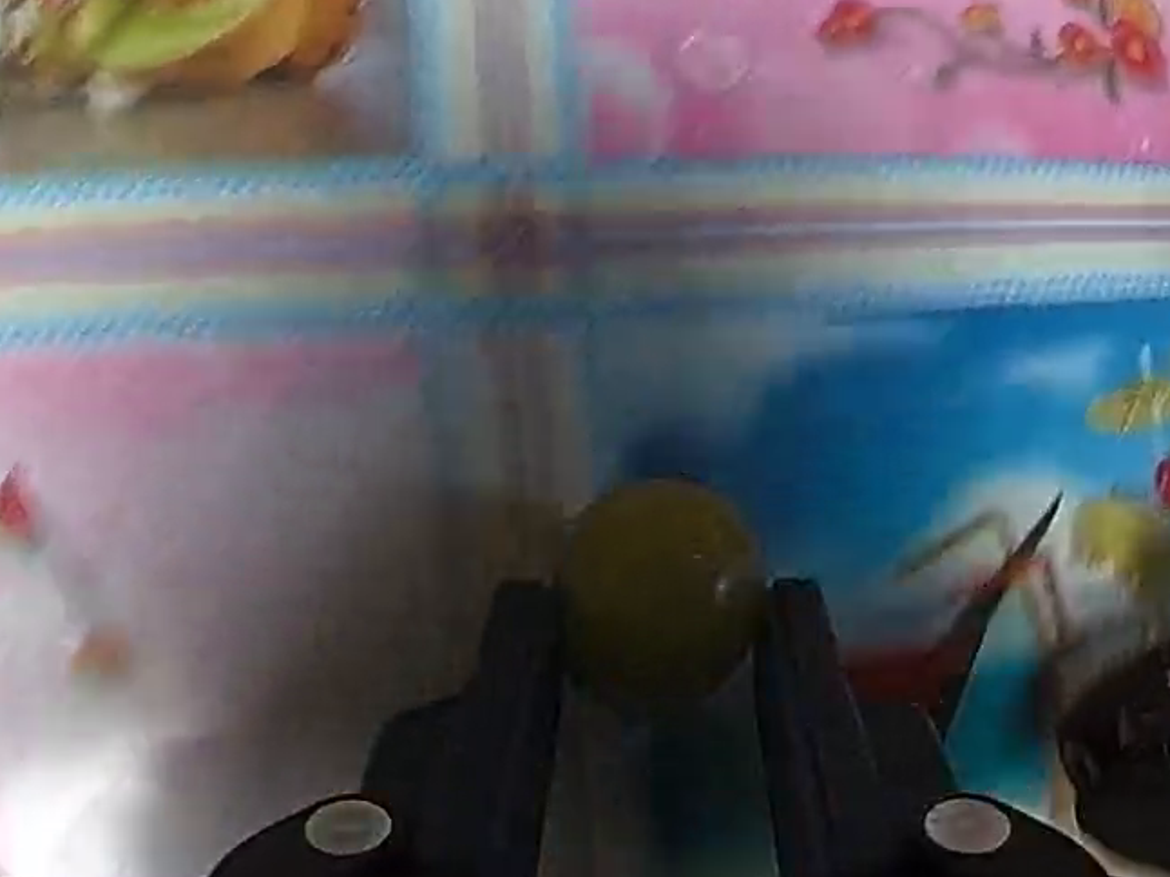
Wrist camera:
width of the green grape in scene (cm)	2.1
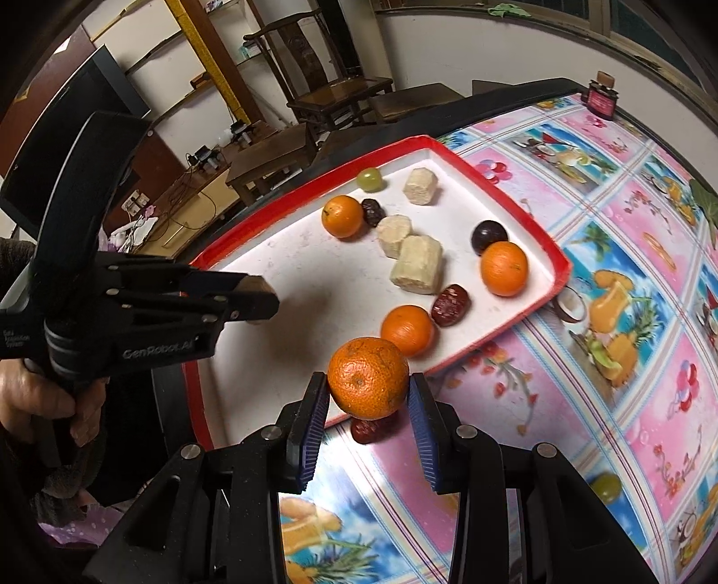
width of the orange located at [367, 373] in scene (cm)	3.4
